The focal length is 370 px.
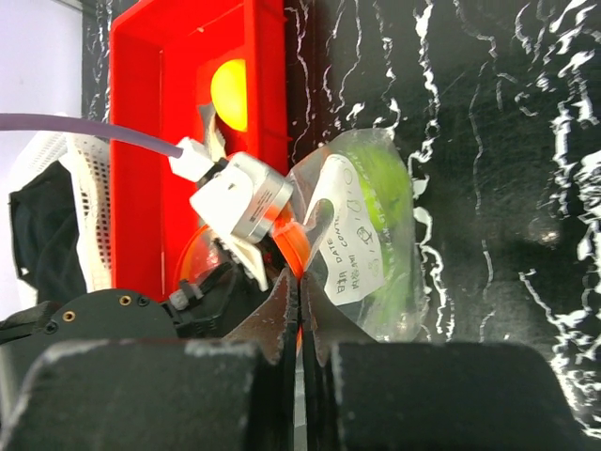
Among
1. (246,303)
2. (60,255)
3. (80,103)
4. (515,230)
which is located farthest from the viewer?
(80,103)

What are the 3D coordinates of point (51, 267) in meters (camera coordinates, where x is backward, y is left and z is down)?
(-0.568, 0.395, 0.059)

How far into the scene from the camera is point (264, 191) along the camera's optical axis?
20.5cm

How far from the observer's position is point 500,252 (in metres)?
0.309

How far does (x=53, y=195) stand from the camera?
58.0 centimetres

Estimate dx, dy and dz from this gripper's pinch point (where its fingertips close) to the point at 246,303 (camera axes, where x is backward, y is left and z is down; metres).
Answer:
(-0.094, 0.036, 0.029)

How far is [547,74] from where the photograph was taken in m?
0.291

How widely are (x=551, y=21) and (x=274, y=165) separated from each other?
0.276 meters

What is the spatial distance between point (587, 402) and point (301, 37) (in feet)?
1.472

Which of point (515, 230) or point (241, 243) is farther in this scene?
point (515, 230)

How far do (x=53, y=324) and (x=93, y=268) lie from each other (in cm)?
42.6

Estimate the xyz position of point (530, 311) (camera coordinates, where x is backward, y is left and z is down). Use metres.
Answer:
(-0.296, -0.184, 0.067)

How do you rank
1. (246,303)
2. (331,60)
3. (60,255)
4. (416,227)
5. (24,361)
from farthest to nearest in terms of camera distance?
(60,255), (331,60), (416,227), (246,303), (24,361)

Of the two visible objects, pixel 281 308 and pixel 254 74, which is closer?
pixel 281 308

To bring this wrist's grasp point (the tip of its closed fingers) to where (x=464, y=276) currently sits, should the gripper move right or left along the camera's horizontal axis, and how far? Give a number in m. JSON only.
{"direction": "right", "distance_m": 0.144}

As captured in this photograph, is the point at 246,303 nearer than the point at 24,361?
No

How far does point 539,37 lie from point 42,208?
680 millimetres

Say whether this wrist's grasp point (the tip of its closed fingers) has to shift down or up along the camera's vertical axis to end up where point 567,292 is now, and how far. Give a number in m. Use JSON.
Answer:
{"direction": "down", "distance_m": 0.030}

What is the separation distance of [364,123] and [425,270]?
0.162m

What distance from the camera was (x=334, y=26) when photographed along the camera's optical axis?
0.408m

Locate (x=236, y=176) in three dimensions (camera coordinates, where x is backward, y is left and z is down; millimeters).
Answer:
(-210, 39, -30)

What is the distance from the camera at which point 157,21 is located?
20.36 inches

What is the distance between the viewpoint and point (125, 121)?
544mm

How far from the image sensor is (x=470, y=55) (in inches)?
12.78

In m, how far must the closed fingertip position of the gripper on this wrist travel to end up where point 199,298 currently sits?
0.116

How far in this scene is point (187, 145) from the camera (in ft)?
0.718
